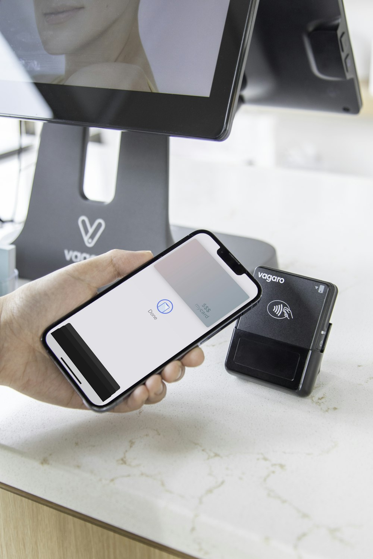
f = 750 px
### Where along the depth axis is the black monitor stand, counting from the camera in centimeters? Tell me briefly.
66.5 cm or so.

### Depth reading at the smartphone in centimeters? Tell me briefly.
About 51.8 cm from the camera.

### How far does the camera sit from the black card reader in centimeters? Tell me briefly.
53.3 cm from the camera.

